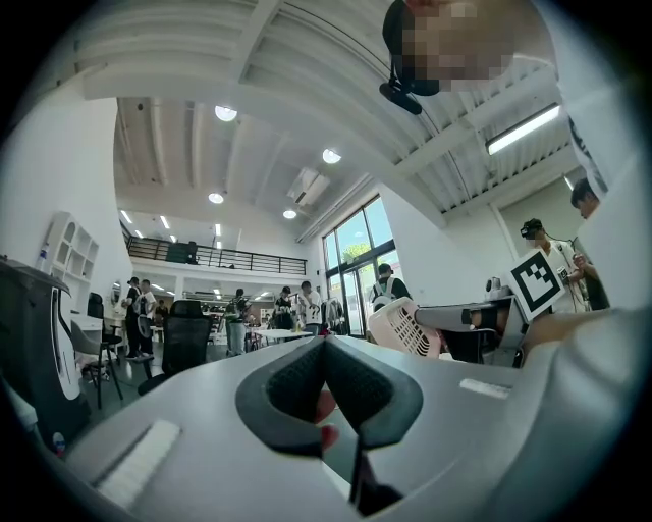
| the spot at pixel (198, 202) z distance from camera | 4.975 meters |
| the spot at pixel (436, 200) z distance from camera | 2.307 meters |
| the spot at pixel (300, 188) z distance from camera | 4.779 meters |
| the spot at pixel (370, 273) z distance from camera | 4.729 meters |
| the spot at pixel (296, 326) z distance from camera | 2.139 meters |
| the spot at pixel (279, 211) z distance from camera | 7.025 meters |
